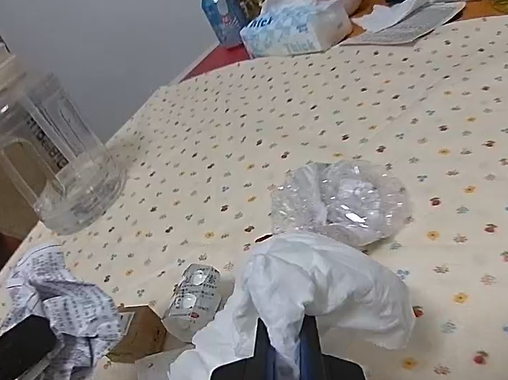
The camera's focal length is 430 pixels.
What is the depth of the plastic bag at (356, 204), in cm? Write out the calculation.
Physical size ~ 9.2 cm
Edge pixels: (274, 189), (409, 214)
Size in the image = sqrt((409 - 274)**2 + (214 - 189)**2) = 137 px
Depth = focal length * physical size / size in the image = 430 * 9.2 / 137 = 28.9 cm
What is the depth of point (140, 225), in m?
0.400
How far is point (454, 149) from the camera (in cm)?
30.5
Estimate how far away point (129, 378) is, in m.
0.265
